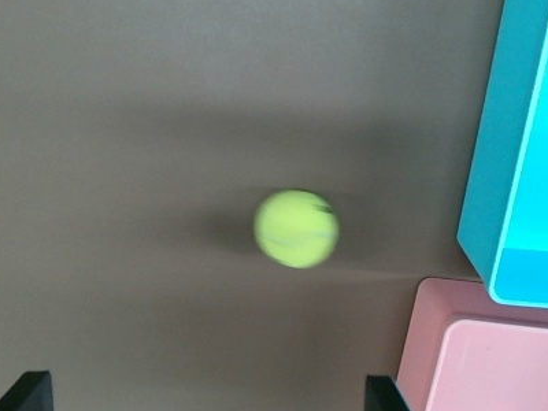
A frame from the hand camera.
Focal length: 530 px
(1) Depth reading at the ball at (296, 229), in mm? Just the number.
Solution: 450
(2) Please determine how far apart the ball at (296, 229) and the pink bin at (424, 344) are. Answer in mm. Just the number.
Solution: 162
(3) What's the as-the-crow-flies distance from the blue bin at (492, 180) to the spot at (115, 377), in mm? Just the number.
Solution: 416
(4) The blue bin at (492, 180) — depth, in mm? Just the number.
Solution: 440
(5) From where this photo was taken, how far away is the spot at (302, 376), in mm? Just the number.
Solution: 560
